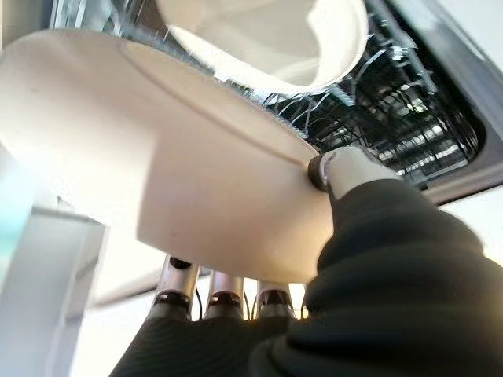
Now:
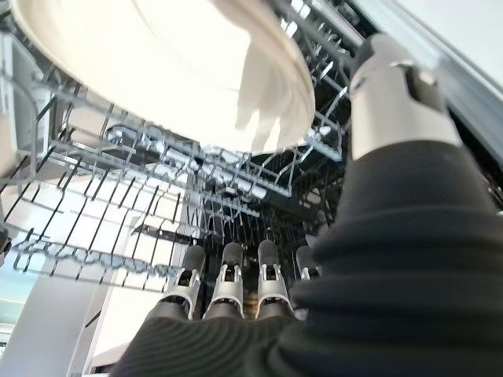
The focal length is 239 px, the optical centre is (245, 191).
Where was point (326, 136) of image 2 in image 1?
[342, 85]
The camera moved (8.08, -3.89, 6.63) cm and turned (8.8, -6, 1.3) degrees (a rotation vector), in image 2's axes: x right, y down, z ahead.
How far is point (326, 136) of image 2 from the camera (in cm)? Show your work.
Match in image 1: (342, 85)
Lens distortion: small
Corrected for the turn = (342, 85) rotated by (-8.8, 6, -1.3) degrees = (364, 120)
Parallax in x = 364 - 326 = 38 px
Pixels from centre = 364 - 245 = 119 px
Depth = (focal length * move right - pixels from centre * move ahead) / parallax = (239 * 8.08 - 119 * 6.63) / 38 = (1931.12 - 788.97) / 38 = 1142.15 / 38 = 30.1 cm
